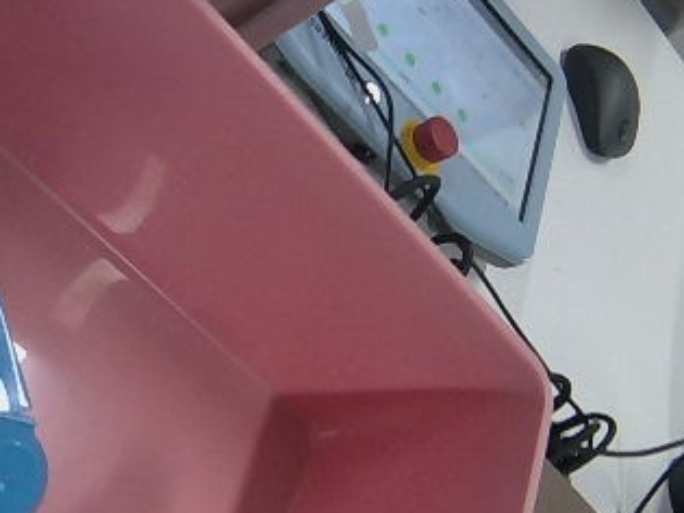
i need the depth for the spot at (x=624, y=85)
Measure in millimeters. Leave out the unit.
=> 944
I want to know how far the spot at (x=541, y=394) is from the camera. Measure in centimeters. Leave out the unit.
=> 34.9
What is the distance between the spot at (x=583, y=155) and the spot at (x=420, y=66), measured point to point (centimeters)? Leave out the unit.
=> 26.5
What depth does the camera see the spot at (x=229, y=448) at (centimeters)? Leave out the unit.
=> 36.9
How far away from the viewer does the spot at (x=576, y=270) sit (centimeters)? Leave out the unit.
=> 84.2
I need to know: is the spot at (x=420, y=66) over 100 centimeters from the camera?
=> nope
